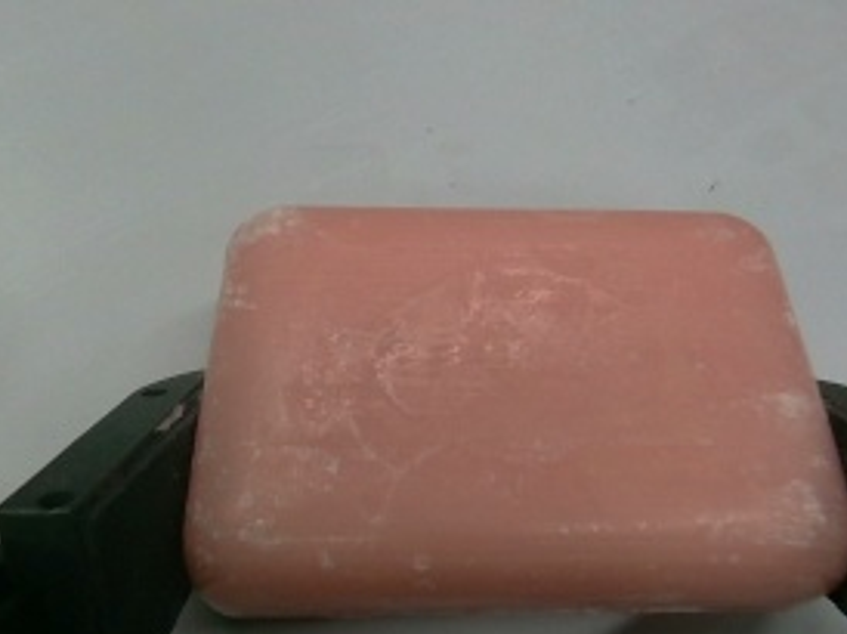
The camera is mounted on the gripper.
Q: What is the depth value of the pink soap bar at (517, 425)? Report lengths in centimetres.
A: Around 7.2 centimetres
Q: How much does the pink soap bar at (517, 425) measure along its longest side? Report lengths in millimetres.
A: Around 70 millimetres
